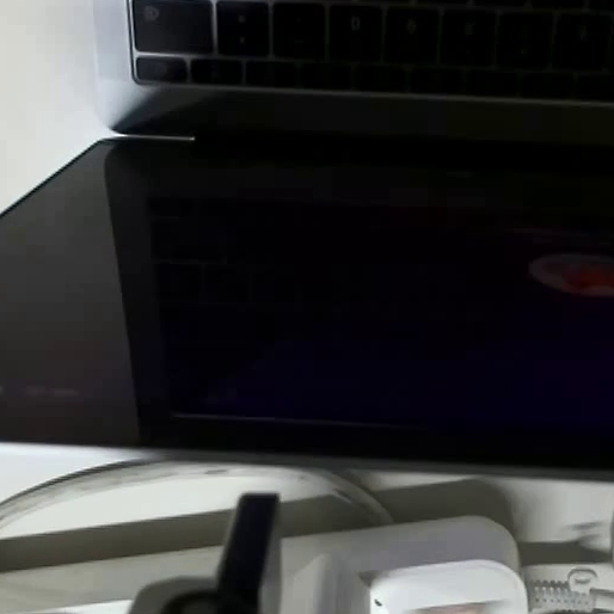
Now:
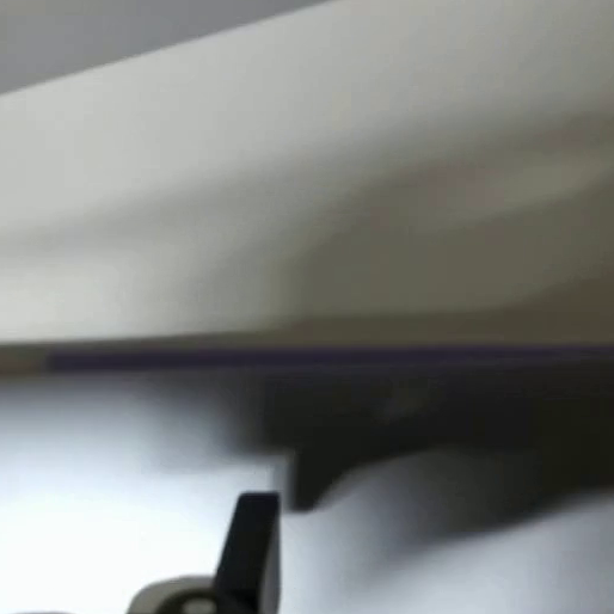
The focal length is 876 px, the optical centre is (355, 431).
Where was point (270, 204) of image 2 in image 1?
out of view
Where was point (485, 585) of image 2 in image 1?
out of view
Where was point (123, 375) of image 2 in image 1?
out of view
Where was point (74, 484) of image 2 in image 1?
out of view
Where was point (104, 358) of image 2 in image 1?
out of view
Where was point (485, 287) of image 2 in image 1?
out of view
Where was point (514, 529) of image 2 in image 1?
out of view
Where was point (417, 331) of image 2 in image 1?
out of view
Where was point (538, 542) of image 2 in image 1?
out of view
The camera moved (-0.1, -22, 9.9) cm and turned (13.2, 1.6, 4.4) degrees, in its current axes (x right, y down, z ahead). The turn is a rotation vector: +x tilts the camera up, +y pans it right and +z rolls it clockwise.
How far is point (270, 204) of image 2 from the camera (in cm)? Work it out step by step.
In image 1: out of view, so can't triangulate
Depth by eye ≈ 17.8 cm
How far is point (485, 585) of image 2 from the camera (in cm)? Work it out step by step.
In image 1: out of view, so can't triangulate
Depth by eye ≈ 19.2 cm
